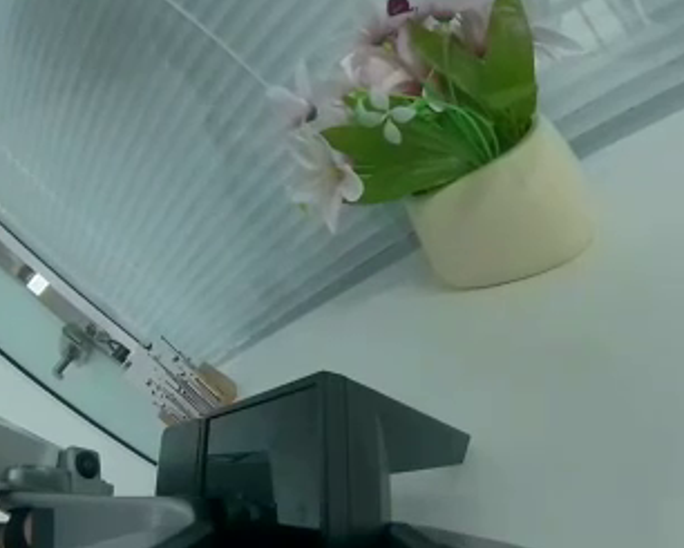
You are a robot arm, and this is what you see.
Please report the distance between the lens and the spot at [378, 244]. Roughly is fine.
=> 41 centimeters
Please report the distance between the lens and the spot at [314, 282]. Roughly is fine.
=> 45 centimeters
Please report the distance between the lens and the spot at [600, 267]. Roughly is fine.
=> 19 centimeters
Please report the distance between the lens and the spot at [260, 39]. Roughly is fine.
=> 31 centimeters
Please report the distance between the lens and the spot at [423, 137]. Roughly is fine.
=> 20 centimeters
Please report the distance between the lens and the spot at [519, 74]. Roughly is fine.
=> 18 centimeters
